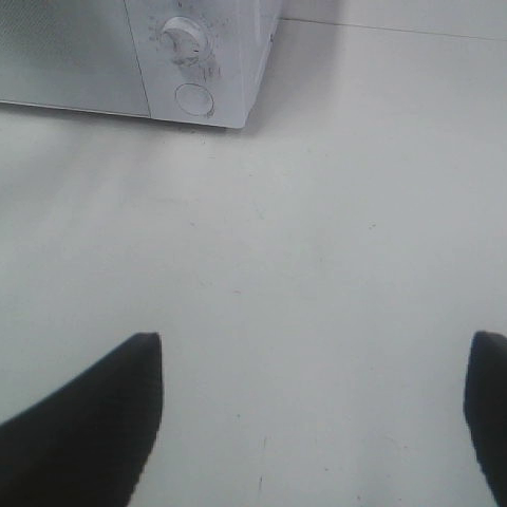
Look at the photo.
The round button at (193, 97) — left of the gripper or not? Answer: Yes.
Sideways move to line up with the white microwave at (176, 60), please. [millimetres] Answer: 109 millimetres left.
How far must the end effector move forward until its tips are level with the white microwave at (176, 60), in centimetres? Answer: 36.9 centimetres.
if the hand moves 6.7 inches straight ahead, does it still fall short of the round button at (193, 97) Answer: Yes.
